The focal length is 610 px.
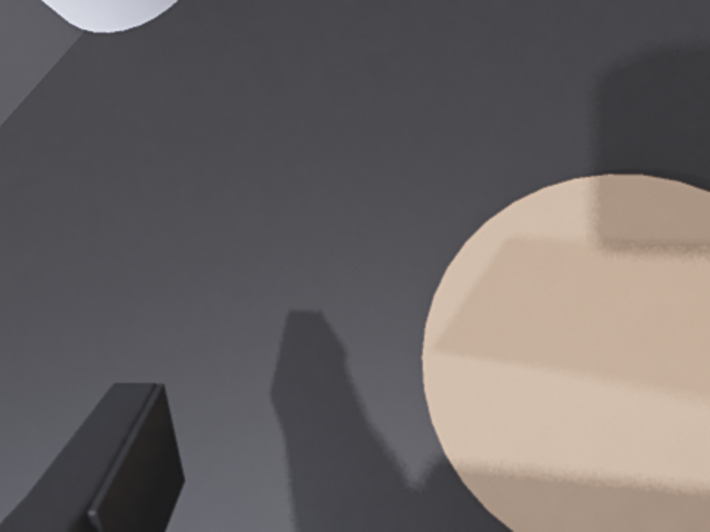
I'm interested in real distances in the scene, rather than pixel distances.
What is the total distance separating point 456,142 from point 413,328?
0.050 m

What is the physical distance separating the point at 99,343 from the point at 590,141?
14.4 cm

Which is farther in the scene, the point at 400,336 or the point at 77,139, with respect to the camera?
the point at 77,139

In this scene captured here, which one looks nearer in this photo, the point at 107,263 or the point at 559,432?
the point at 559,432

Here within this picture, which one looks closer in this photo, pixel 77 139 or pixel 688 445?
pixel 688 445

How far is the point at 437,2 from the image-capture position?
170 millimetres

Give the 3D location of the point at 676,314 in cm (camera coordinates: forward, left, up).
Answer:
(13.2, -7.0, -1.1)

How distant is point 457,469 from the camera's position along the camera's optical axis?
0.453ft

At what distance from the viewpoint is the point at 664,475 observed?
12.6cm

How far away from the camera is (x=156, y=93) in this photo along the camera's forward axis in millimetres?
191

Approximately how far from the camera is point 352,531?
0.478ft

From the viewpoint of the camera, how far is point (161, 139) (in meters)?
0.187

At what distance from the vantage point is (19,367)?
0.184m

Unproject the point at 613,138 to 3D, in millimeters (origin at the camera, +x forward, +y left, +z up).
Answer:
(148, -63, 31)

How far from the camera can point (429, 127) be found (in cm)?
16.3

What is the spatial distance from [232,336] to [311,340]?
0.023 m

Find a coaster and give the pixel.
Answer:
(617, 353)
